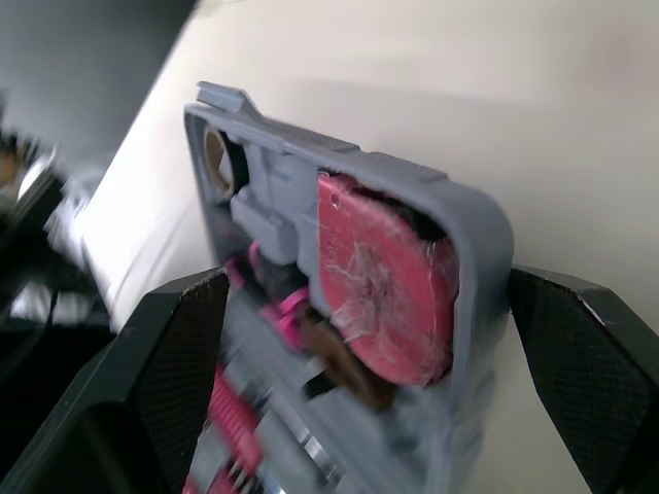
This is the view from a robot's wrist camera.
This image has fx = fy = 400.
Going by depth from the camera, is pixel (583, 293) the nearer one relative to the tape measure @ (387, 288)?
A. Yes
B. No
A. Yes
